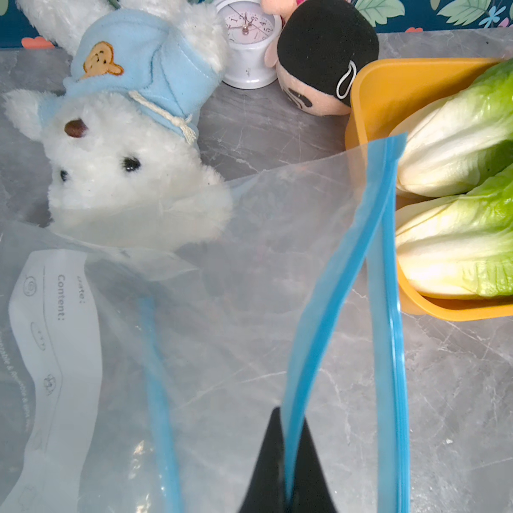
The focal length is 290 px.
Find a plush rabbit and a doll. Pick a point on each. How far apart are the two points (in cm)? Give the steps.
Plush rabbit: pixel (126, 168), depth ≈ 20.4 cm
Doll: pixel (327, 48), depth ≈ 27.3 cm
Difference in the image plane ≈ 19.9 cm
Depth difference = 27.3 − 20.4 = 6.9 cm
Distance = √(difference in the image plane² + depth difference²) = √(19.9² + 6.9²) = 21.1 cm
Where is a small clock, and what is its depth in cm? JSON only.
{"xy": [248, 39], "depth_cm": 30.2}
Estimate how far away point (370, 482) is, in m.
0.25
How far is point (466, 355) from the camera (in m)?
0.29
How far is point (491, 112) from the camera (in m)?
0.26
